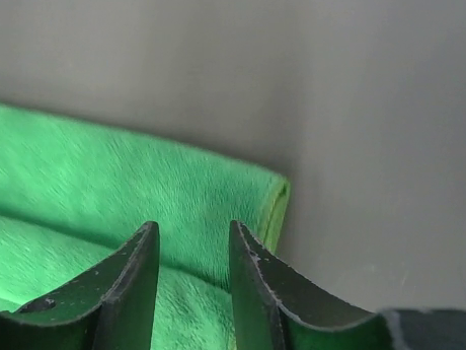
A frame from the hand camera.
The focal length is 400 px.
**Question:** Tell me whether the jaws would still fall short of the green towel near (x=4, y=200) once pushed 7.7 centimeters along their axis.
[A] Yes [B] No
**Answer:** [B] No

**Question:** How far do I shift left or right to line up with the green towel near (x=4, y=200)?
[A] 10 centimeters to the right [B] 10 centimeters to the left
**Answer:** [B] 10 centimeters to the left

